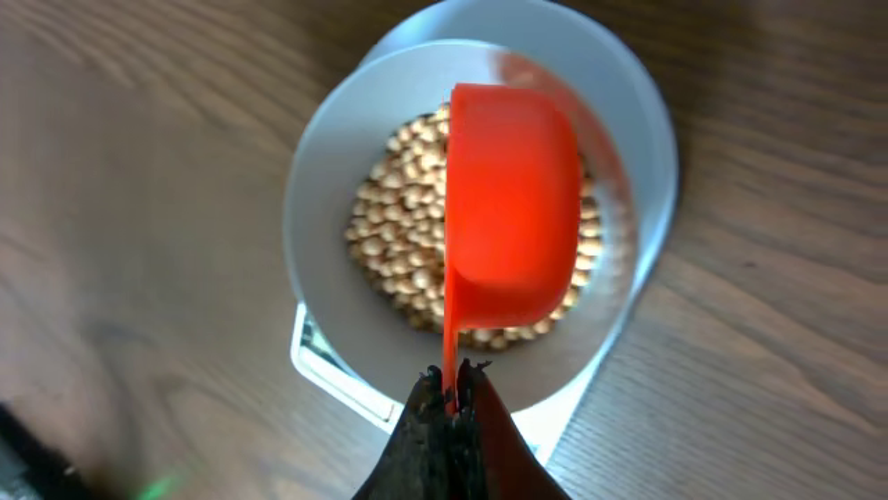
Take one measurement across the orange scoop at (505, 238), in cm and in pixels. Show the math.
True size ≈ 2.9 cm
Endpoints: (446, 237), (576, 241)
Size in pixels = √((576 − 446)² + (241 − 237)²) = 130 px
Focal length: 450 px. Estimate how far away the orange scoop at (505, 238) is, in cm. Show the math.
Distance from the camera = focal length × true size / size in pixels = 450 × 2.9 / 130 = 10.0 cm
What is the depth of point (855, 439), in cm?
17.2
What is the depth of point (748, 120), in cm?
17.1
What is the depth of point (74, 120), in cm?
35.0
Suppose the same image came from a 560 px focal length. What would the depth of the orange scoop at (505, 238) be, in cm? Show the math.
Distance from the camera = focal length × true size / size in pixels = 560 × 2.9 / 130 = 12.5 cm
